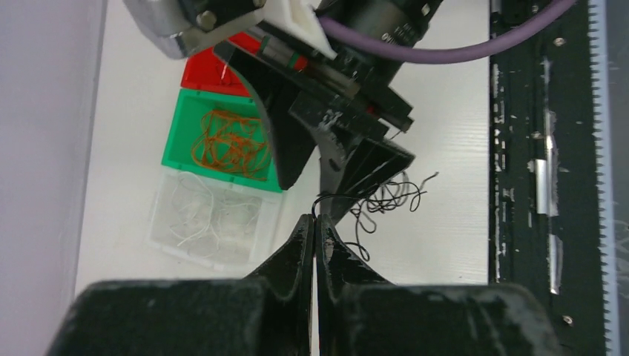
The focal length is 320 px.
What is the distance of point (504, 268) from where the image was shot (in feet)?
1.345

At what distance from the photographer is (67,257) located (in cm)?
60.0

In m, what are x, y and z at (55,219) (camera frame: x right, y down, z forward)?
(-0.486, 0.075, 0.583)

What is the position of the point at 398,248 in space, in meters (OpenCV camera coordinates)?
(0.110, 0.098, 0.448)

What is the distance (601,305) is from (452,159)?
0.242 metres

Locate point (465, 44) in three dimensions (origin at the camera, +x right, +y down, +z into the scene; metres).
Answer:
(0.207, -0.191, 0.451)

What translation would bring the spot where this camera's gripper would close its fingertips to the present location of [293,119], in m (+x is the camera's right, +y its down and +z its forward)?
(-0.016, -0.059, 0.065)

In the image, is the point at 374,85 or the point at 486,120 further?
the point at 486,120

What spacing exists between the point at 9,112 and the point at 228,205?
389 millimetres

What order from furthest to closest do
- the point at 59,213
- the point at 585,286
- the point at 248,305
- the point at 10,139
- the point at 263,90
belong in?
the point at 59,213 → the point at 10,139 → the point at 585,286 → the point at 263,90 → the point at 248,305

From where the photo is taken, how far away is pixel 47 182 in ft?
1.872

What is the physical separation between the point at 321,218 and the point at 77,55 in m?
0.729

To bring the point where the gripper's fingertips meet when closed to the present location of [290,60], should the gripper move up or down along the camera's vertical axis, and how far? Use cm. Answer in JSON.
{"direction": "up", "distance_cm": 7.2}

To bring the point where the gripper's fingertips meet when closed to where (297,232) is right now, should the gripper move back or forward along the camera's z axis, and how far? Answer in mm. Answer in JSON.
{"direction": "back", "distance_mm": 35}

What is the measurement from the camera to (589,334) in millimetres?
376

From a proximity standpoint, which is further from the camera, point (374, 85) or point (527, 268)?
point (527, 268)

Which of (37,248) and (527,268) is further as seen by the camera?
(37,248)

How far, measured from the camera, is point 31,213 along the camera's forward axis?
547mm

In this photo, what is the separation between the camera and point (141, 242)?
1.854 feet

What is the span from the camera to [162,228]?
1.584 feet

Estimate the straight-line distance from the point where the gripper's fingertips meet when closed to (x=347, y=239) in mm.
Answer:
329

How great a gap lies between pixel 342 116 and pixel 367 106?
35 millimetres

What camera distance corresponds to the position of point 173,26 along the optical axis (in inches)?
3.89

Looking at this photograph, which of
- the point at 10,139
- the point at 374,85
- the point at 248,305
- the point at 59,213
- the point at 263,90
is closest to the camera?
the point at 248,305

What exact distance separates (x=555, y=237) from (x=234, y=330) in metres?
0.477

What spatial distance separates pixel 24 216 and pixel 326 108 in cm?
65.3

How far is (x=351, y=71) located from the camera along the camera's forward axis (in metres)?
0.138
